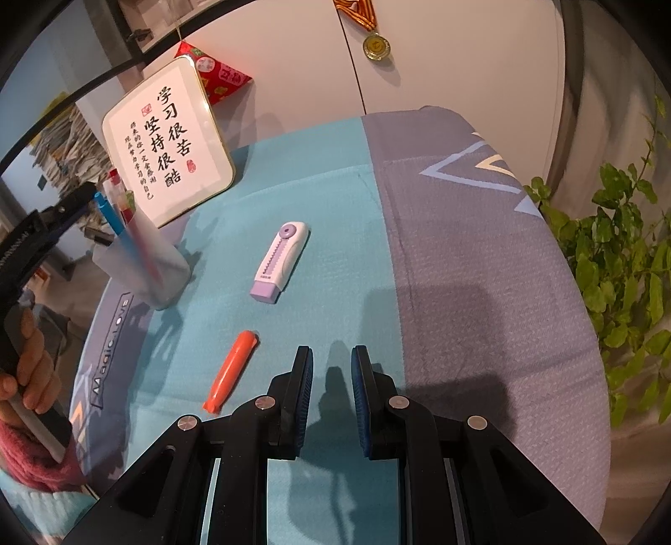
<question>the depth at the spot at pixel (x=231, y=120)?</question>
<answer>Roughly 20.3 in.</answer>
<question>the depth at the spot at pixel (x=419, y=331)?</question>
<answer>Roughly 6.1 in.</answer>
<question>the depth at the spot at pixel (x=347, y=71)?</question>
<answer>Roughly 16.3 in.</answer>
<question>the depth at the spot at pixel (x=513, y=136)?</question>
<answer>Roughly 18.0 in.</answer>
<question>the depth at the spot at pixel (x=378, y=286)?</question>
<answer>Roughly 7.1 in.</answer>
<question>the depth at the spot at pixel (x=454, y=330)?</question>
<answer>Roughly 5.8 in.</answer>
